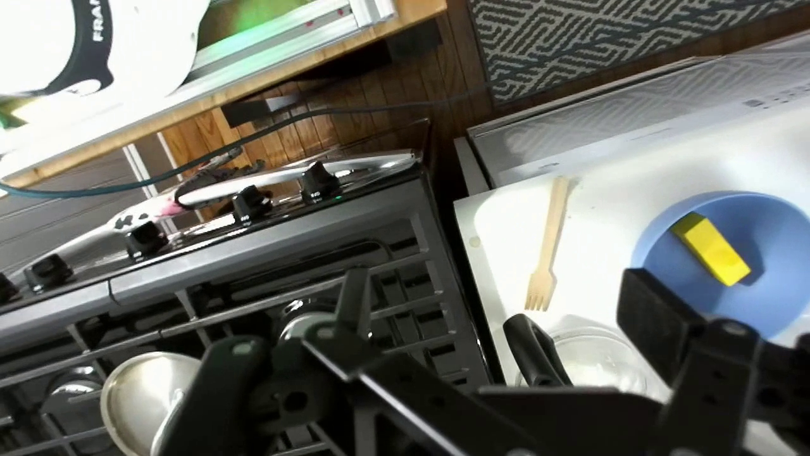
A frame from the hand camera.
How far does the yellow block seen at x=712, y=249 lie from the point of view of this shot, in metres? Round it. 0.47
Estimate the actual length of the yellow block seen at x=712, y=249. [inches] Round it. 3
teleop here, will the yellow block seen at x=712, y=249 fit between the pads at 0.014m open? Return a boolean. False
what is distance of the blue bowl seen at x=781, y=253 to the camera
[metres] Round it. 0.46
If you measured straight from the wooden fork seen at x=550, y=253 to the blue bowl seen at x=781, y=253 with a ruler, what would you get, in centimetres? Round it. 22
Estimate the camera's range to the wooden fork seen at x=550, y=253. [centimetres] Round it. 52
